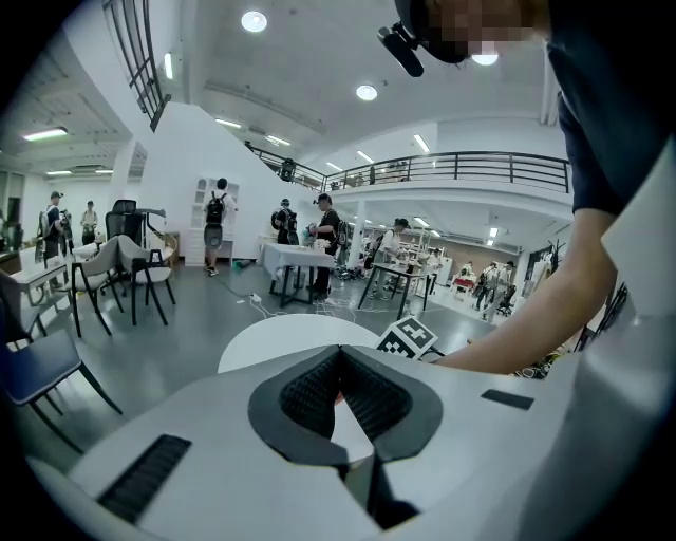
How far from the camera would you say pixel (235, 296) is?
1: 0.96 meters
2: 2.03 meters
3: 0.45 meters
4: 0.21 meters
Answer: 2
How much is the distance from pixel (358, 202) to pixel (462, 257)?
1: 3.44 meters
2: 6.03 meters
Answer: 2
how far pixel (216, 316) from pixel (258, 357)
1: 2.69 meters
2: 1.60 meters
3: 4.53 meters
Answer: 2
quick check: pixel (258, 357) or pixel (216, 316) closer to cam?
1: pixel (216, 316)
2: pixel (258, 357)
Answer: 2
